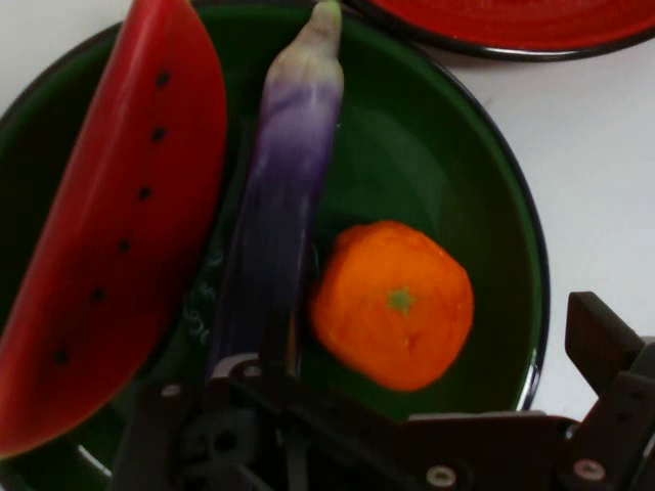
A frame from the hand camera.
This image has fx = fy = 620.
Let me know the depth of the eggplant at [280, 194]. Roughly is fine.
Estimated at 21 centimeters.

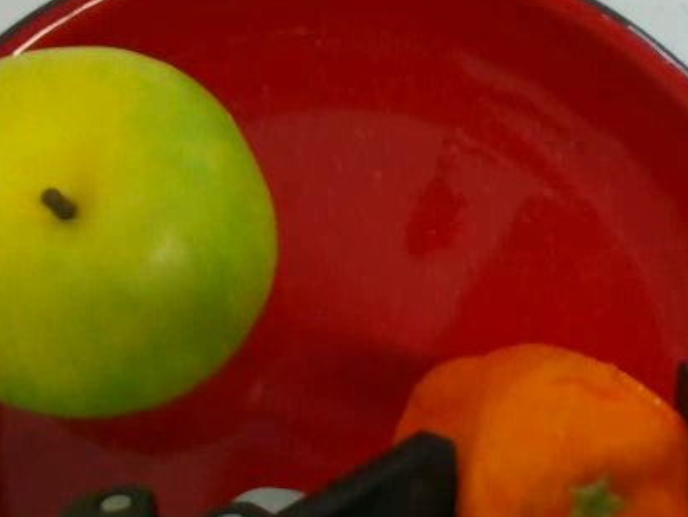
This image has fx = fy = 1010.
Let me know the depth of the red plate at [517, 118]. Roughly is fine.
Estimated at 26 centimeters.

